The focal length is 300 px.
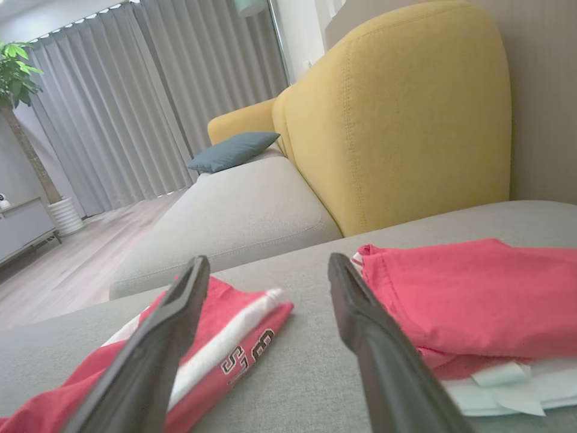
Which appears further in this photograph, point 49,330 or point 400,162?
point 400,162

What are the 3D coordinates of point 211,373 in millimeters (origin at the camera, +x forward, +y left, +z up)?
(221, 60, -124)

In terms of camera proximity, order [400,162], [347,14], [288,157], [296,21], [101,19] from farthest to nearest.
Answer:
[101,19]
[296,21]
[288,157]
[347,14]
[400,162]

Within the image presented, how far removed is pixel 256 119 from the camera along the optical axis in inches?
110.58

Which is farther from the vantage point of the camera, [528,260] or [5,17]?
[5,17]

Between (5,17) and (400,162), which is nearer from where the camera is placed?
(400,162)

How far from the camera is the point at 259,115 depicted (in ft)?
9.18

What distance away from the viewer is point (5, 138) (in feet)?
8.98

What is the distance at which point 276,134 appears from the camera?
6.076ft

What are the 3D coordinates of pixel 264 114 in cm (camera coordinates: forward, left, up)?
(279.1, 22.8, 93.2)

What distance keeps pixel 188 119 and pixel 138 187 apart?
1.10 metres

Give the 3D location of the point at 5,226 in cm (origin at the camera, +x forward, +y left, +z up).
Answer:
(218.7, 230.2, -7.1)

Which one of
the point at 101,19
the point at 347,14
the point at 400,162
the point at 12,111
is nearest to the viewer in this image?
the point at 400,162

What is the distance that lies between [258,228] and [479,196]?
436mm

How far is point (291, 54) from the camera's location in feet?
9.63

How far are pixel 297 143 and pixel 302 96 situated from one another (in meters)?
0.33

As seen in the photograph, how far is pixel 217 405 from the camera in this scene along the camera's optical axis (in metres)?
0.22

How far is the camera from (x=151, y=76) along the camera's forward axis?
341.3 centimetres

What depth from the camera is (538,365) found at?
18.1cm

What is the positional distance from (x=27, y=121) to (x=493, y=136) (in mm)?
4271

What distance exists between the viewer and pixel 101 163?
11.885 ft

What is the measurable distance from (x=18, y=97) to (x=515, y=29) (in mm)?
3691

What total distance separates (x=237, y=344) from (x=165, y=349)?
0.640 ft
